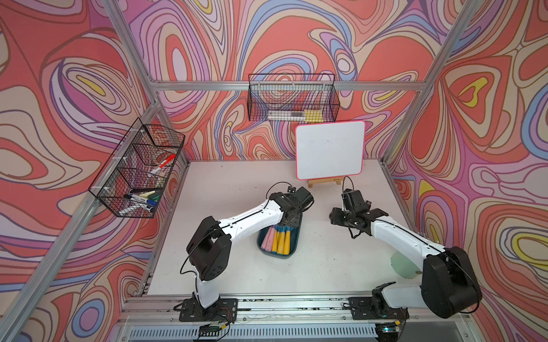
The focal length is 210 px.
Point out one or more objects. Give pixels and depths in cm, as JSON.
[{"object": "pink framed whiteboard", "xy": [330, 149], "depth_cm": 102.6}]
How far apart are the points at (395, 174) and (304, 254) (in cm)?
72.1
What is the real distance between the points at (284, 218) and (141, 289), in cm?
69.5
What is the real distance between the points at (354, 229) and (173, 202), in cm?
91.4
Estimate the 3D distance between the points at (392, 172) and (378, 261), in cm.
58.7
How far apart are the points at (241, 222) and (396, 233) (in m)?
0.400
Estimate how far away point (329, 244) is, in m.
0.911
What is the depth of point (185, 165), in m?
1.251
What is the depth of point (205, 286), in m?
0.544
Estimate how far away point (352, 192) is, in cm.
71.2
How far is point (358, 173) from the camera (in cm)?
109.8
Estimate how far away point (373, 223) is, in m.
0.602
